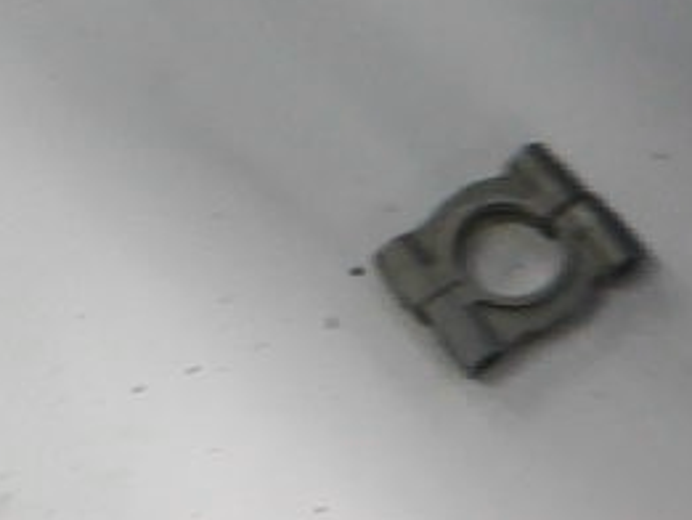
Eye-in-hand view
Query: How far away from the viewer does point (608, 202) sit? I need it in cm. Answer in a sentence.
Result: The distance from the camera to point (608, 202) is 32.3 centimeters.
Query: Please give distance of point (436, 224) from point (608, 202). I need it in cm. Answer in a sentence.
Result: A straight line from point (436, 224) to point (608, 202) would be 4.4 centimeters long.
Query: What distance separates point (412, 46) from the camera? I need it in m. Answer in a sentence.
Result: The z-distance from the camera to point (412, 46) is 0.349 meters.
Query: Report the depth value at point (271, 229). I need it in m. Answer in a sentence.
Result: Looking through the camera, point (271, 229) is about 0.334 meters away.
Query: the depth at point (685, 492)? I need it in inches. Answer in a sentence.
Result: The distance between the lens and point (685, 492) is 11.5 inches.
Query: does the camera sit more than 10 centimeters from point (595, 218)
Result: yes
